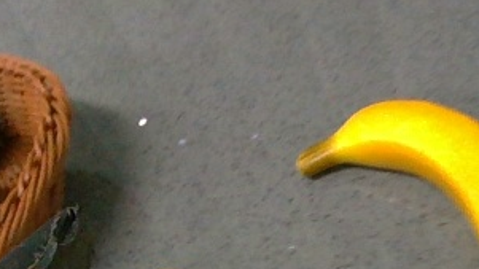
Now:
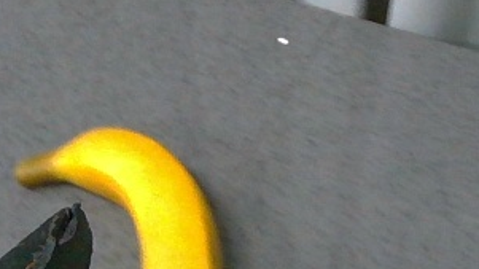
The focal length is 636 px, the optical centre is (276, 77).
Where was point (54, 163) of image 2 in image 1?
[334, 147]
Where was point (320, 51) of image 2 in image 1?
out of view
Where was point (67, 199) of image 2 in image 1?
[352, 179]
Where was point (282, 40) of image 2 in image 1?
out of view
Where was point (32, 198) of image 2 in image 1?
[318, 186]
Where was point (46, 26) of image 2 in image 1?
[265, 46]
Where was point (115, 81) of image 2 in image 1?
[350, 74]
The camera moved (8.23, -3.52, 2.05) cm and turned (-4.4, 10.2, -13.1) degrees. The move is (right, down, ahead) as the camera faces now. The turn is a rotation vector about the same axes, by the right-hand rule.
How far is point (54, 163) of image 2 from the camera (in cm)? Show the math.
Match in image 1: (334, 147)
Lens distortion: small
Without the rotation = (334, 147) rotated by (4.4, -10.2, 13.1) degrees = (210, 97)
Shift in x = 210 - 54 = 156 px
Pixels from centre = 210 - 276 = -66 px
Depth = (focal length · move right - pixels from centre · move ahead) / shift = (636 · 8.23 - (-66) · 2.05) / 156 = (5234.28 - (-135.3)) / 156 = 5369.58 / 156 = 34.4 cm
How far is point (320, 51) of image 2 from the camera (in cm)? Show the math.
Match in image 1: out of view, so can't triangulate
Depth by eye ≈ 44.2 cm
